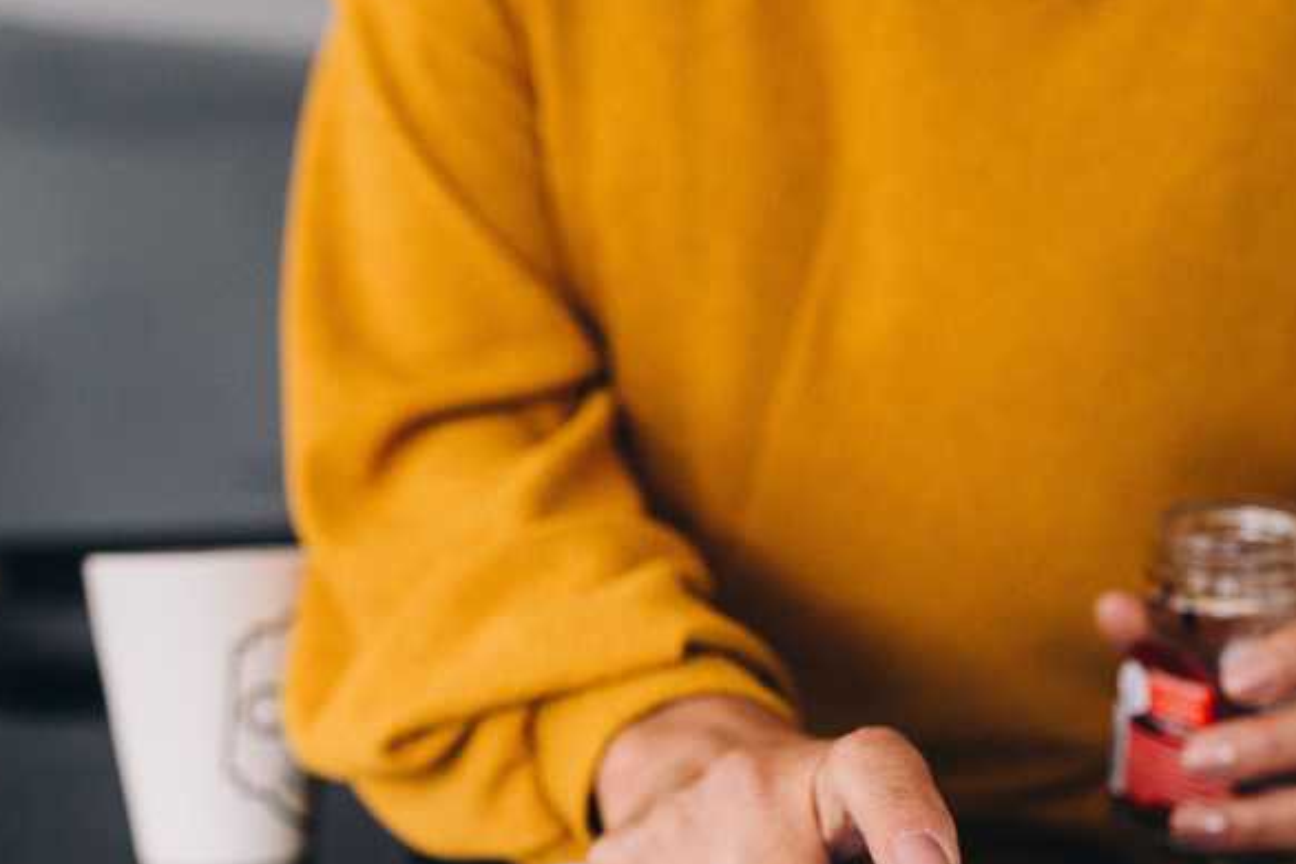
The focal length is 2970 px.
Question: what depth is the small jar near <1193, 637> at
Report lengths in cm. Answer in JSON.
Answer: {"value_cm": 92.2}

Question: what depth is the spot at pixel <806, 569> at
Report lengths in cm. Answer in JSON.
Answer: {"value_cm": 103.5}

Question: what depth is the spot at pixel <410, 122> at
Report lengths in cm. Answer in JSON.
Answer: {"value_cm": 96.8}

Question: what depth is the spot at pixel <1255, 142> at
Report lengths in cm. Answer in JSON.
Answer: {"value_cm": 100.6}

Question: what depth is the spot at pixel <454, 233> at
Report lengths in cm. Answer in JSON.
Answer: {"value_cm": 94.9}

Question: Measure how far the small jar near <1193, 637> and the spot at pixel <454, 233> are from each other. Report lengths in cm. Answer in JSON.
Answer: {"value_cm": 26.6}

